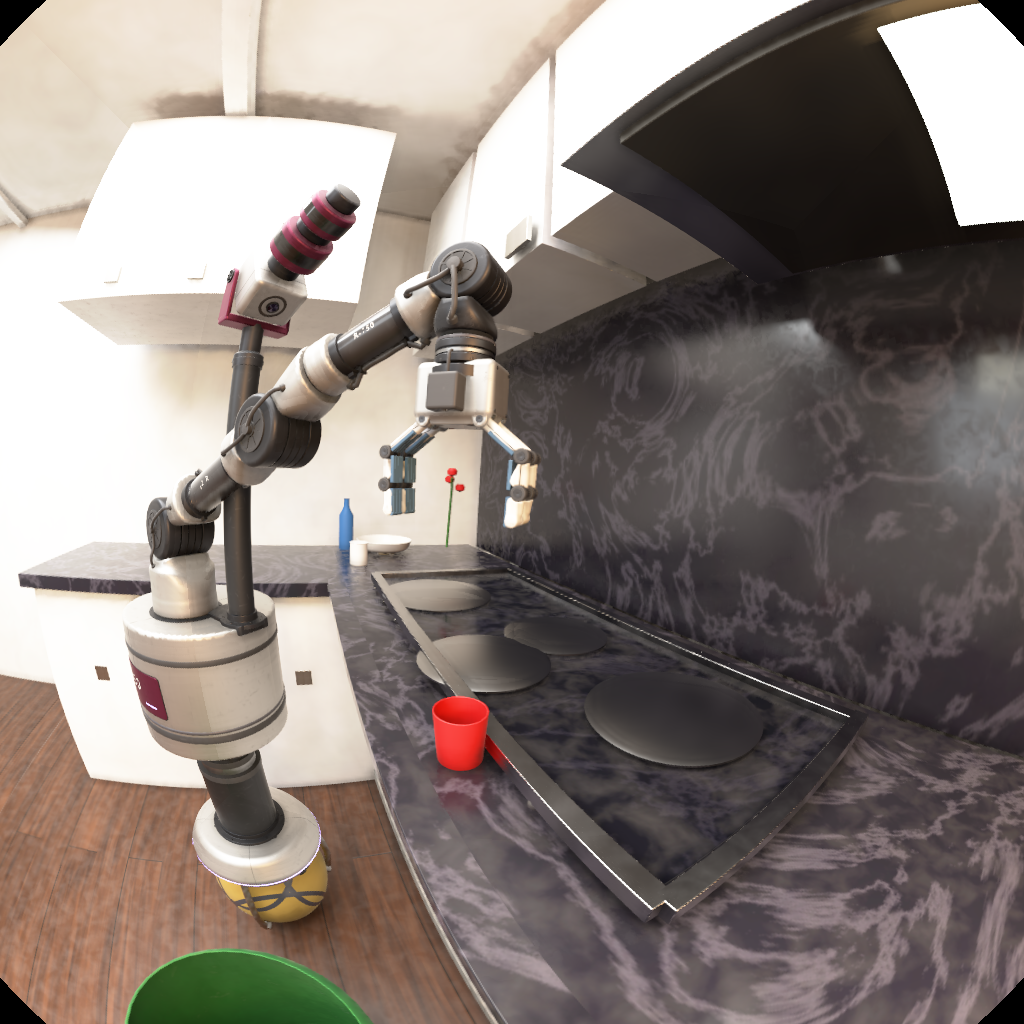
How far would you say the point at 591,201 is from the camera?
0.681m

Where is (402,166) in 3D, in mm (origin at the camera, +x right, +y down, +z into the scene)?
(-543, -1712, 1519)

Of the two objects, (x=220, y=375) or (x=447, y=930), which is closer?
(x=447, y=930)

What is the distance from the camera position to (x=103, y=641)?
2.992ft

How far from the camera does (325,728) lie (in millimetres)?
1337

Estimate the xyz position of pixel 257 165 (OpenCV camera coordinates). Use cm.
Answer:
(-94.0, -127.9, 95.3)

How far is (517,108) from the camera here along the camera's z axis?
3.214ft

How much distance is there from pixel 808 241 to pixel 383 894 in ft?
6.118

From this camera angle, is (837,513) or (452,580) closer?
(837,513)

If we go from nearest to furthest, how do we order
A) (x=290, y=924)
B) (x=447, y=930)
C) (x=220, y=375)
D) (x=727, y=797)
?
(x=447, y=930)
(x=727, y=797)
(x=290, y=924)
(x=220, y=375)

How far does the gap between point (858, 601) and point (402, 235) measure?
8.597 feet

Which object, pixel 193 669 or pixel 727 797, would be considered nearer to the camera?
pixel 727 797

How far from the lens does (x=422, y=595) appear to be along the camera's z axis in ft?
3.724

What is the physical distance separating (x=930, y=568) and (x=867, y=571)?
0.134 m

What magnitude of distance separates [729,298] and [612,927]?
1.175 meters

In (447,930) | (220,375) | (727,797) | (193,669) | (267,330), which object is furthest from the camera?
(220,375)

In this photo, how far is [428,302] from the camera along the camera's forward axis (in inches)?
15.16

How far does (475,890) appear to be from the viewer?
27.4cm

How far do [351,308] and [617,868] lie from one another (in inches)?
62.66

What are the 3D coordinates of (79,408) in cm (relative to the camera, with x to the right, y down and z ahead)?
(-224.9, -53.8, 127.9)

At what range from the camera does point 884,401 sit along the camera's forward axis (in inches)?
21.23

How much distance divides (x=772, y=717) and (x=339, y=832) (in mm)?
1444

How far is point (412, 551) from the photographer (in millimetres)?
1941
